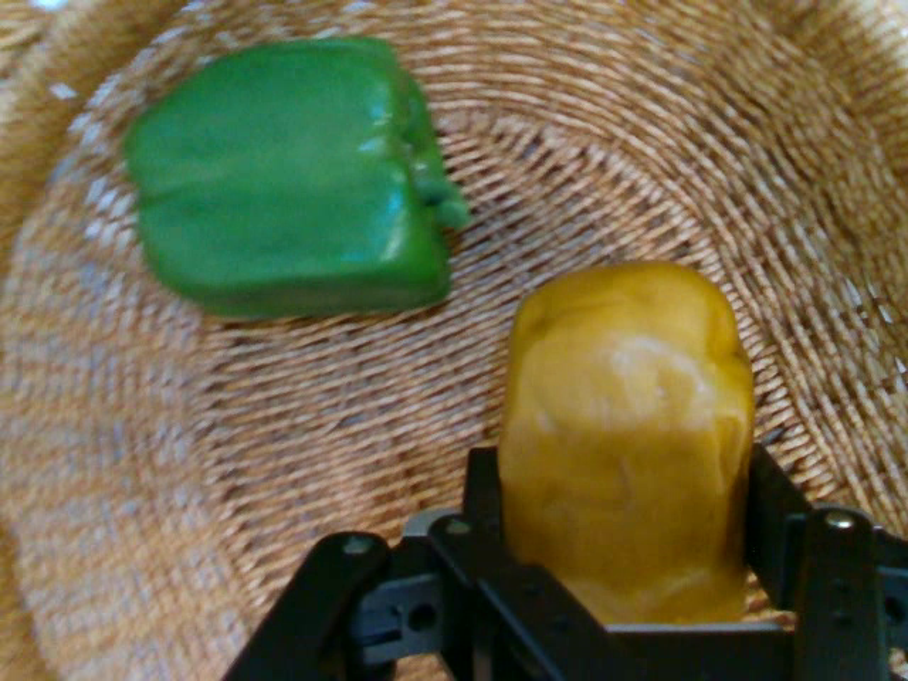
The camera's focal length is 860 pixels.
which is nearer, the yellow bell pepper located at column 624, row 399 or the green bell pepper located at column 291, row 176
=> yellow bell pepper
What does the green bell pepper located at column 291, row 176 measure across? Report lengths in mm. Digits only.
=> 79
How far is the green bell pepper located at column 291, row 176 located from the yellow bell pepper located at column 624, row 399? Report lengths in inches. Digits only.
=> 3.8
